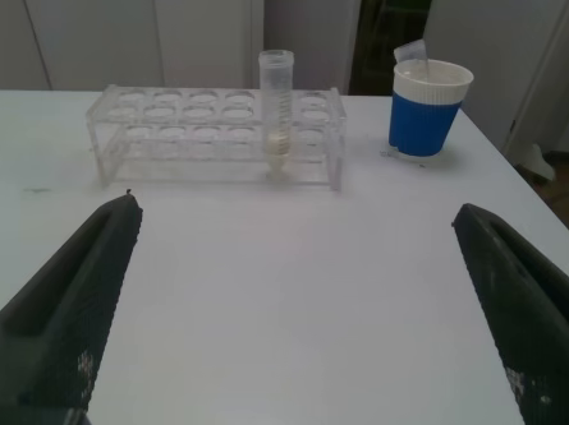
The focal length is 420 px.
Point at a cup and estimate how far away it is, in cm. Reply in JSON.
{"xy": [432, 84], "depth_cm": 39.6}
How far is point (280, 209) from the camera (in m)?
0.387
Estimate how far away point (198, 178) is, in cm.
42.3
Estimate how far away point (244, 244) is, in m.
0.350
